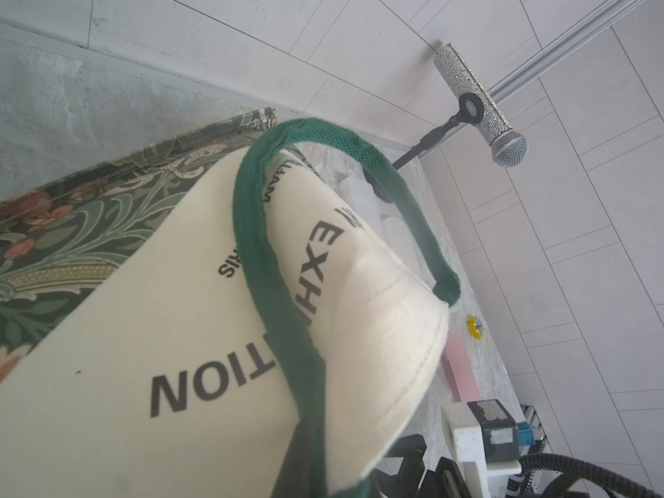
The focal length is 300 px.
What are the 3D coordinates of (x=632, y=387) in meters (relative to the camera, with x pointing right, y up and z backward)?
(0.649, -0.279, -0.649)

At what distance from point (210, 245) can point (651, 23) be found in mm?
887

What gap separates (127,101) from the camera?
1.064 feet

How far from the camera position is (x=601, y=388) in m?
0.684

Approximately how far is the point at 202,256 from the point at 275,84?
0.431 metres

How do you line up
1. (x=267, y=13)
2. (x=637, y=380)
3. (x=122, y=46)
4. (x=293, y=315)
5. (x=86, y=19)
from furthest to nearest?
(x=637, y=380) → (x=267, y=13) → (x=122, y=46) → (x=86, y=19) → (x=293, y=315)

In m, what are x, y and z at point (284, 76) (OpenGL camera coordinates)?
(-0.074, 0.251, -0.474)

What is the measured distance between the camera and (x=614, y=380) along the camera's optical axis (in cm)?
66.8

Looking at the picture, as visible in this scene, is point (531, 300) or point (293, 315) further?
point (531, 300)

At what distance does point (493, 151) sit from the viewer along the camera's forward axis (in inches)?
19.28

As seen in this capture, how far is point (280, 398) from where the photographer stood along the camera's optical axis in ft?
0.330

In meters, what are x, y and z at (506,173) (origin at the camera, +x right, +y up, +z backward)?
(0.438, 0.176, -0.766)

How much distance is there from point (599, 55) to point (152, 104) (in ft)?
2.744

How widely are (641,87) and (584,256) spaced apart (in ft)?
1.055

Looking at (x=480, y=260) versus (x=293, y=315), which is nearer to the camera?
(x=293, y=315)

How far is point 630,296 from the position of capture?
0.637m

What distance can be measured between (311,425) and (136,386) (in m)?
0.070

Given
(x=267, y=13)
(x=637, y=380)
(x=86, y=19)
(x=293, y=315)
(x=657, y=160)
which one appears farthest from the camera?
(x=637, y=380)

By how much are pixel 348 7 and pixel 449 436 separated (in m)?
0.487

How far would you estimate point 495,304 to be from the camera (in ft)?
2.678

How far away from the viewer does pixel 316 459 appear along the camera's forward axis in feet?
0.237

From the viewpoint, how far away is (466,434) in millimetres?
236

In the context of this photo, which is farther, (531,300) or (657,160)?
(531,300)
